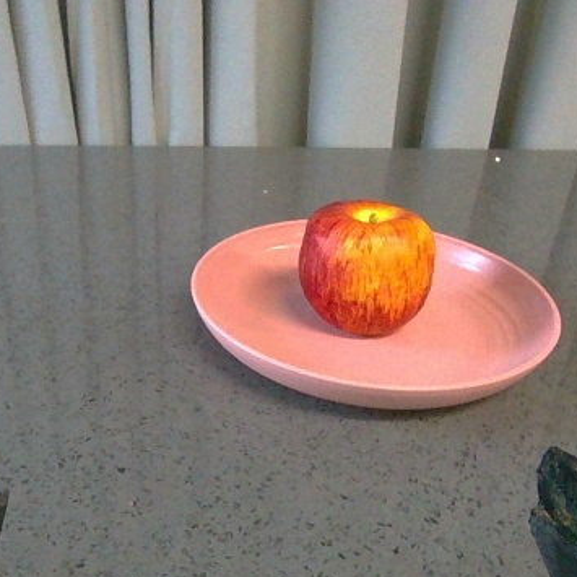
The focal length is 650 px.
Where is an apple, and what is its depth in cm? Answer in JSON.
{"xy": [368, 264], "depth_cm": 31.9}
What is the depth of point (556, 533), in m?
0.092
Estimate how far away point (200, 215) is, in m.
0.536
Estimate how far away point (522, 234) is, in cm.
50.4
